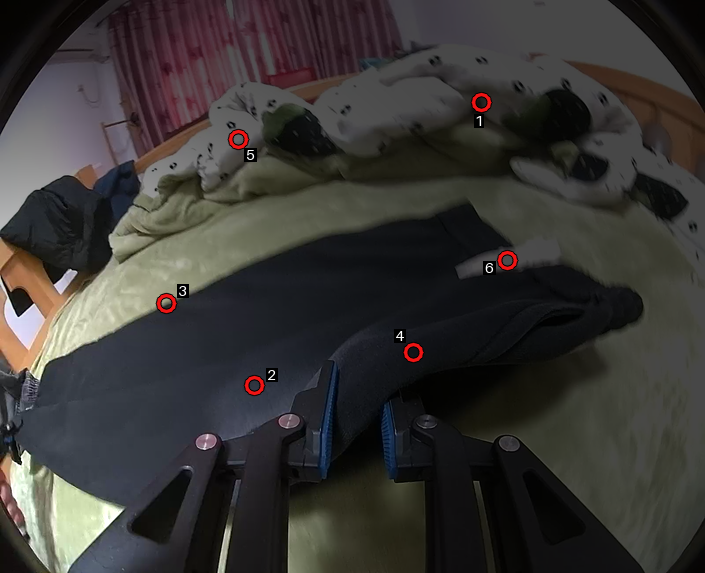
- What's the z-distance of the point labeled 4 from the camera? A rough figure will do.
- Estimated at 0.10 meters.
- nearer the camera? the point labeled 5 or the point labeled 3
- The point labeled 3 is the nearer one.
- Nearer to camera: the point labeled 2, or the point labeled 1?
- I'd say the point labeled 2.
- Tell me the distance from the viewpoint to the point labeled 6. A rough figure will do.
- Looks like 0.22 meters.
